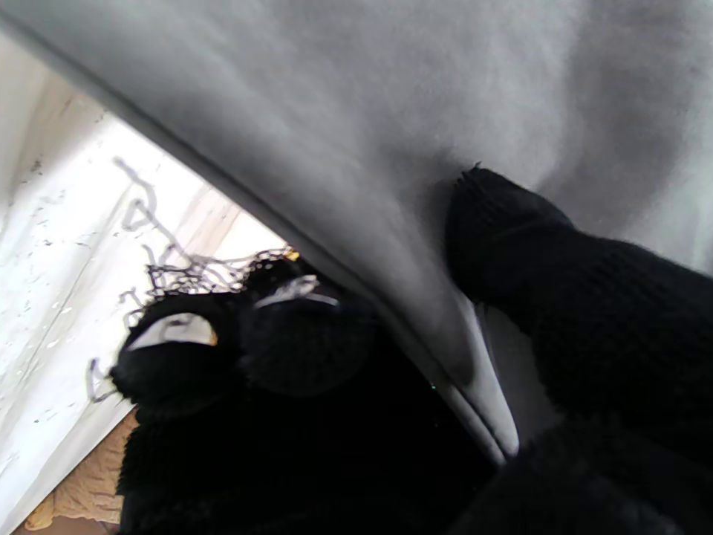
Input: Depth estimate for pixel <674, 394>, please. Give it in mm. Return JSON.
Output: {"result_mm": 51}
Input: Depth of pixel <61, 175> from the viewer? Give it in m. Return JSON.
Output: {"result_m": 0.158}
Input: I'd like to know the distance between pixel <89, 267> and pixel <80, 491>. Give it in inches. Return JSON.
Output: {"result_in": 16.9}
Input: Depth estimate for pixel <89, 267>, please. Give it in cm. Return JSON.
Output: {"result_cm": 21.8}
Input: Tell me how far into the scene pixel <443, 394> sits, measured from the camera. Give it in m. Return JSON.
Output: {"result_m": 0.088}
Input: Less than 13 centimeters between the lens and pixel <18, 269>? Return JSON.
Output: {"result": false}
